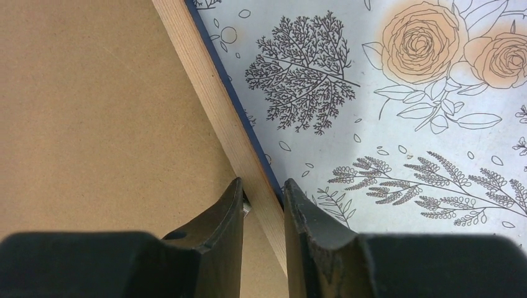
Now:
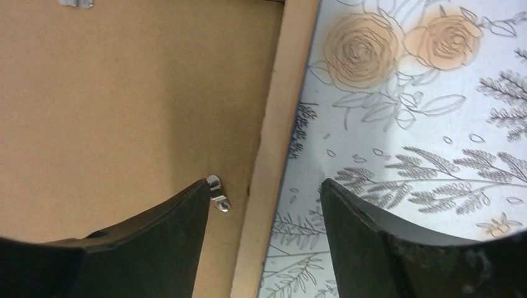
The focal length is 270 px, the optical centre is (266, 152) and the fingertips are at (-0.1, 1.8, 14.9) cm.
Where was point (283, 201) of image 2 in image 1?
[295, 173]
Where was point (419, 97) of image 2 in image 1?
[459, 107]
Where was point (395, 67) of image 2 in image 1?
[448, 70]
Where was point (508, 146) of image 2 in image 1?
[522, 175]
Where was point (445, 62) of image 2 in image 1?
[497, 80]
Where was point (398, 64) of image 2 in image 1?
[451, 68]
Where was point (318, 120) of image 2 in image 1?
[355, 102]
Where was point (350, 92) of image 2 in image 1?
[395, 83]
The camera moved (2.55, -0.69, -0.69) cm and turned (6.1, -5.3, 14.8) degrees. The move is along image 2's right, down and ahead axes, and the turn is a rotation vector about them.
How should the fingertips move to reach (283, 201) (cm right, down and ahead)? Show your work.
Match in image 1: (295, 173)
Lens distortion: small
Without the rotation = (295, 173) rotated by (-6.1, 5.3, -14.8) degrees = (329, 191)
Parallax in x = 329 - 283 = 46 px
Pixels from centre = 329 - 266 = 63 px
Depth = (focal length × move right - pixels from centre × move ahead) / parallax = (270 × 2.55 - 63 × (-0.69)) / 46 = (688.5 - (-43.47)) / 46 = 731.97 / 46 = 15.9 cm
Right of the camera = (x - centre x) × depth / focal length = (283 - 266) × 15.9 / 270 = 1.0 cm
Down from the camera = (y - centre y) × depth / focal length = (201 - 152) × 15.9 / 270 = 2.9 cm
Offset = (right, down, depth) - fingertips = (1.0, 2.9, 15.9) - (-0.1, 1.8, 14.9) = (1.1, 1.1, 1.0) cm
Would closing now pinch that exact spot? maybe
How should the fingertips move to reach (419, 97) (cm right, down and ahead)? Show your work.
Match in image 1: (459, 107)
Lens distortion: small
Without the rotation = (459, 107) rotated by (-6.1, 5.3, -14.8) degrees = (479, 81)
Parallax in x = 479 - 419 = 60 px
Pixels from centre = 479 - 266 = 213 px
Depth = (focal length × move right - pixels from centre × move ahead) / parallax = (270 × 2.55 - 213 × (-0.69)) / 60 = (688.5 - (-146.97)) / 60 = 835.47 / 60 = 13.9 cm
Right of the camera = (x - centre x) × depth / focal length = (419 - 266) × 13.9 / 270 = 7.9 cm
Down from the camera = (y - centre y) × depth / focal length = (97 - 152) × 13.9 / 270 = -2.8 cm
Offset = (right, down, depth) - fingertips = (7.9, -2.8, 13.9) - (-0.1, 1.8, 14.9) = (8.0, -4.6, -1.0) cm
Would closing now pinch that exact spot? no
